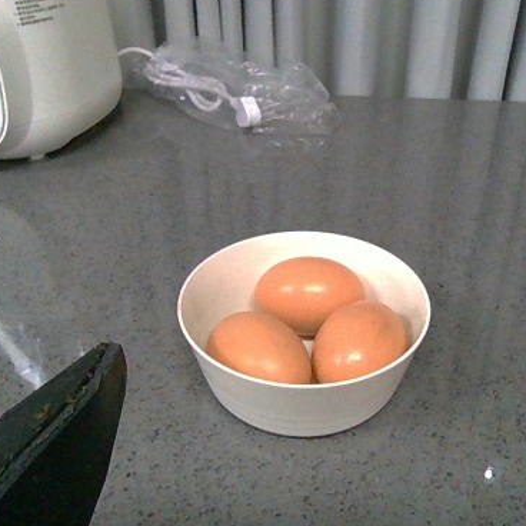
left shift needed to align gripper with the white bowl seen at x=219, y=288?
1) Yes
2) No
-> 1)
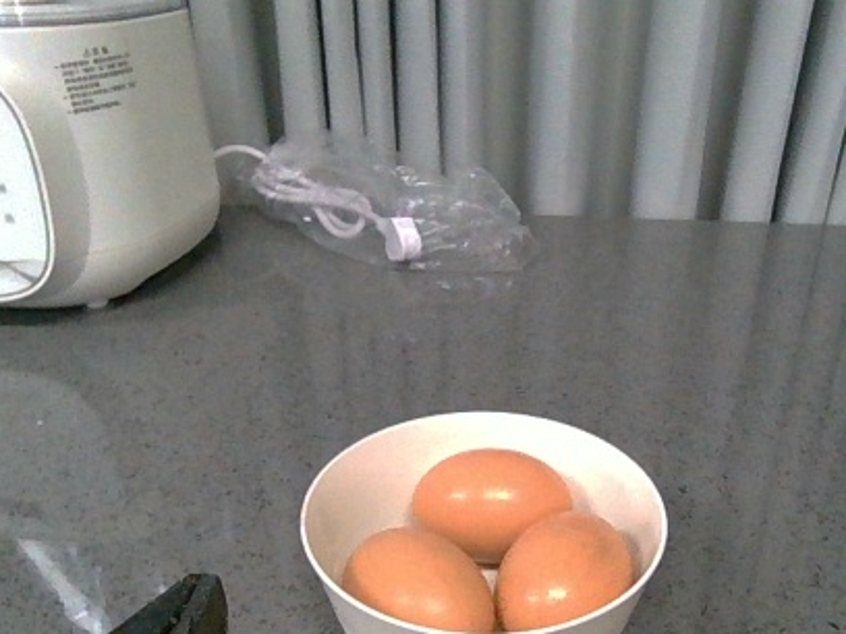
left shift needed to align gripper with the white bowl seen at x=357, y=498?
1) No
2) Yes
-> 2)
